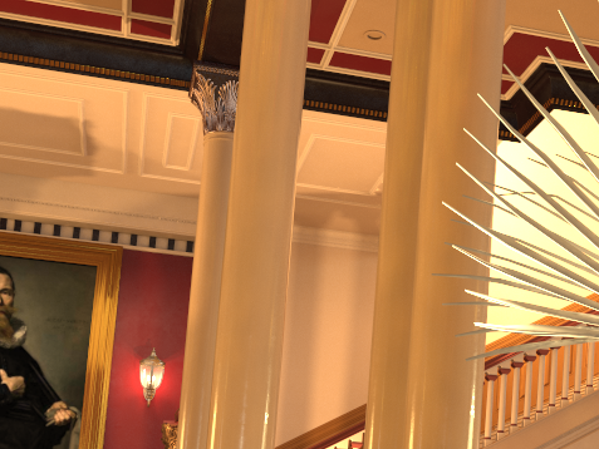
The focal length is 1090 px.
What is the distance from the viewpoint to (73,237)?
13.9 m

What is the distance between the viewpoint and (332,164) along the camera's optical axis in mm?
12354

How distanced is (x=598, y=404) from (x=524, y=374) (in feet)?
13.1

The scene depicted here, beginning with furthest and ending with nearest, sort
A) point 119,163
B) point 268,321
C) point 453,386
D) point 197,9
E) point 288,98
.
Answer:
point 119,163 > point 197,9 > point 288,98 > point 268,321 > point 453,386

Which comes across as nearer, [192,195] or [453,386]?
[453,386]

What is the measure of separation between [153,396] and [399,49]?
8124mm

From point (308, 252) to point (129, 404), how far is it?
3.06m

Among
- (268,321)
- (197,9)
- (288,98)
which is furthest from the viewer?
(197,9)

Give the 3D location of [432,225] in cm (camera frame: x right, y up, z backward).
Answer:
(61, 0, -507)

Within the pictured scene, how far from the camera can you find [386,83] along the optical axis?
9969 mm

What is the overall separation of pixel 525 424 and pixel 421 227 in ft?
19.0

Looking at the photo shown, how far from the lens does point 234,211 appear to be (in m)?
5.81

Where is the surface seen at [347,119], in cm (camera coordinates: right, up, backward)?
(47, 101, -1116)

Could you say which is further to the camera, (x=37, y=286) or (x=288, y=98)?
(x=37, y=286)

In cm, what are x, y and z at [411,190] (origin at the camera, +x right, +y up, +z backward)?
(59, 18, -594)

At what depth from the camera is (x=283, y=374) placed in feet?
46.0

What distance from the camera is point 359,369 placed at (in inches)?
559

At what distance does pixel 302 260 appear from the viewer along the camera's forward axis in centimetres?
1448

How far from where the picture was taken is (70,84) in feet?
36.0

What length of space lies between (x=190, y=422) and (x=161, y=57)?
317 cm

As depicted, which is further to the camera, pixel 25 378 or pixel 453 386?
pixel 25 378

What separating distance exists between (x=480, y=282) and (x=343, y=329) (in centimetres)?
940

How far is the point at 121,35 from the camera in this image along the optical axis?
9601mm
